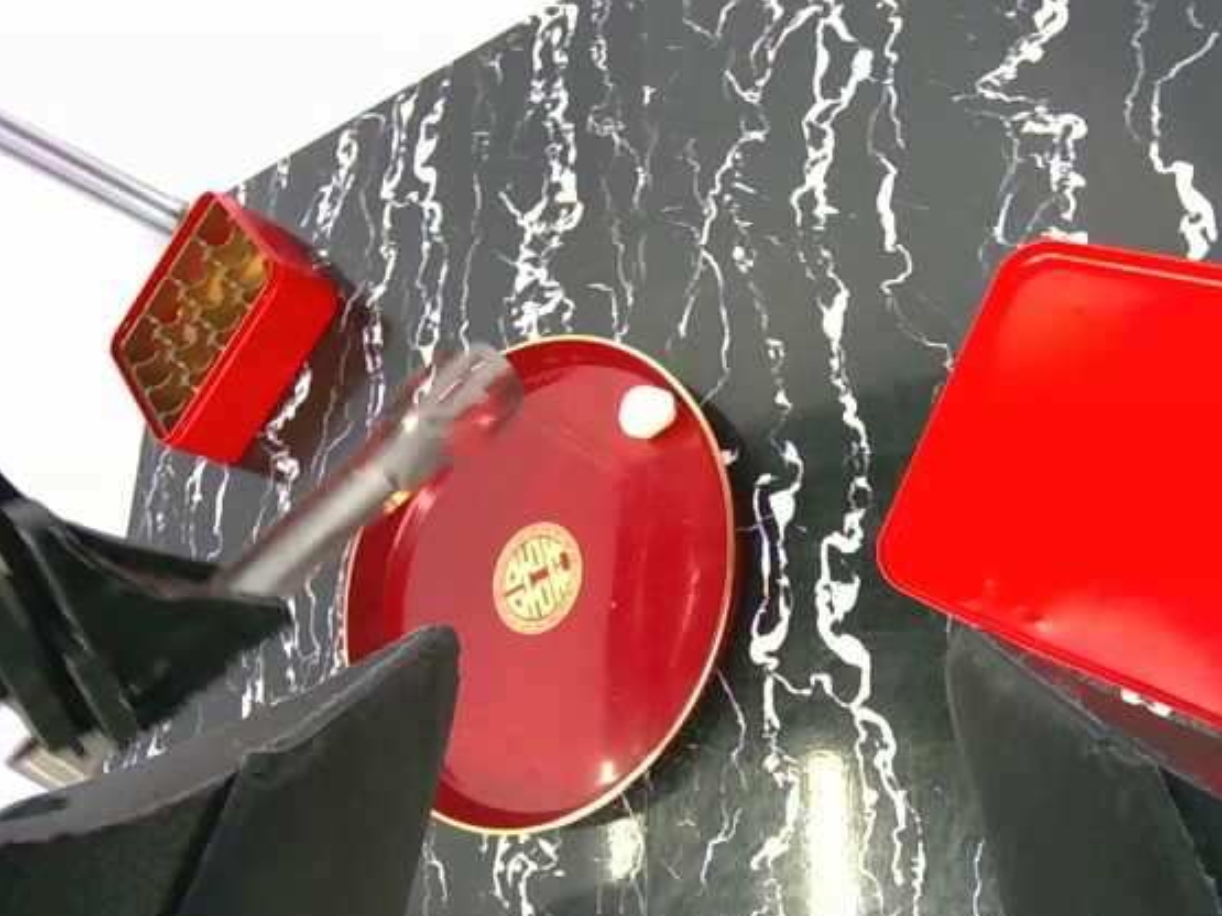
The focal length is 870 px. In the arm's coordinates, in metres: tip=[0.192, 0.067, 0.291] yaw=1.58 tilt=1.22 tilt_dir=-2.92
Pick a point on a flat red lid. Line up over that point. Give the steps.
Flat red lid: pixel (1141, 505)
Going straight down, the gripper lands at: (1023, 737)
Offset right in the image ≈ 0.061 m
Offset up in the image ≈ 0.096 m
Image right, in the arm's axes = (cos(yaw), sin(yaw)) = (cos(1.58), sin(1.58)) = (-0.009, 1.000)
Image up, in the arm's axes = (-sin(yaw), cos(yaw)) = (-1.000, -0.009)
Move = offset right × image right + offset up × image up = 0.061 × (-0.009, 1.000) + 0.096 × (-1.000, -0.009) = (-0.097, 0.060) m
Goal = tip + move = (0.192, 0.067) + (-0.097, 0.060) = (0.095, 0.127) m
Length of the move = √((-0.097)² + 0.060²) = 0.114 m
Already lined up (within 0.02 m)? 0.114 ≥ 0.02, so no
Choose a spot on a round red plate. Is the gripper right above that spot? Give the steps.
Round red plate: pixel (624, 659)
Going straight down, the gripper lands at: (1023, 737)
Offset right in the image ≈ -0.212 m
Offset up in the image ≈ 0.052 m
Image right, in the arm's axes = (cos(yaw), sin(yaw)) = (cos(1.58), sin(1.58)) = (-0.009, 1.000)
Image up, in the arm's axes = (-sin(yaw), cos(yaw)) = (-1.000, -0.009)
Move = offset right × image right + offset up × image up = -0.212 × (-0.009, 1.000) + 0.052 × (-1.000, -0.009) = (-0.050, -0.212) m
Goal = tip + move = (0.192, 0.067) + (-0.050, -0.212) = (0.142, -0.145) m
Length of the move = √((-0.050)² + (-0.212)²) = 0.218 m
Lined up (within 0.02 m)? 0.218 ≥ 0.02, so no
